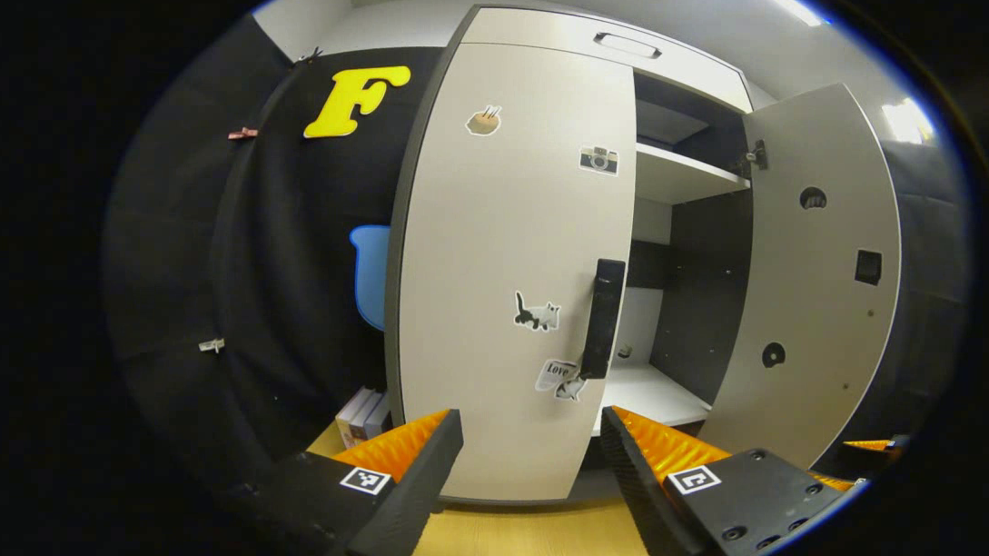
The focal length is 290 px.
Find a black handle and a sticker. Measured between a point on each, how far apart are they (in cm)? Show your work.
Black handle: at (610, 269), depth ≈ 27.5 cm
Sticker: at (538, 319), depth ≈ 31.1 cm
Offset across the image ≈ 9.2 cm
Depth offset = 31.1 − 27.5 = 3.6 cm
Straight-line distance = √(offset across the image² + depth offset²) = √(9.2² + 3.6²) = 9.9 cm
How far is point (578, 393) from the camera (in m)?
0.327
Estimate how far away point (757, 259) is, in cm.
35.1
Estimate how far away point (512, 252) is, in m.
0.301
